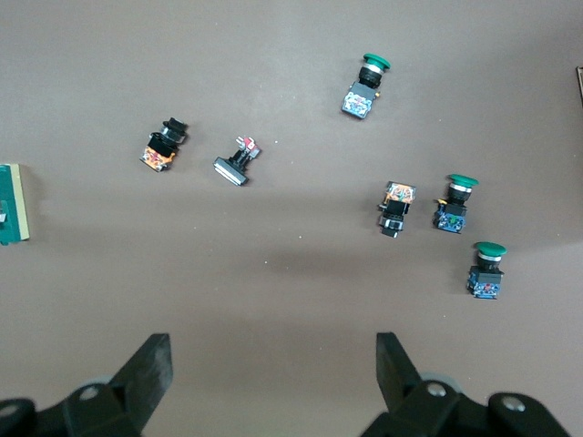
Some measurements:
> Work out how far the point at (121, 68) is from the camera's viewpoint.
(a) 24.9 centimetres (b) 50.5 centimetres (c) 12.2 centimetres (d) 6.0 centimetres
b
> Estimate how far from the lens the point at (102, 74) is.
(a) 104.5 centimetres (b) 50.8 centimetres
b
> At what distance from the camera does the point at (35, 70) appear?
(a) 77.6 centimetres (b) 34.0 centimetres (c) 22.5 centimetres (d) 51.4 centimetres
d
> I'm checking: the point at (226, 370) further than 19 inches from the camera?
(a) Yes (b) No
a
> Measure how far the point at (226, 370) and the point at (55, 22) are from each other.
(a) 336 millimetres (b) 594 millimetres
b
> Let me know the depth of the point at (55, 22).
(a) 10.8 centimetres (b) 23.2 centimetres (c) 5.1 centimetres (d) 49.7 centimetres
d
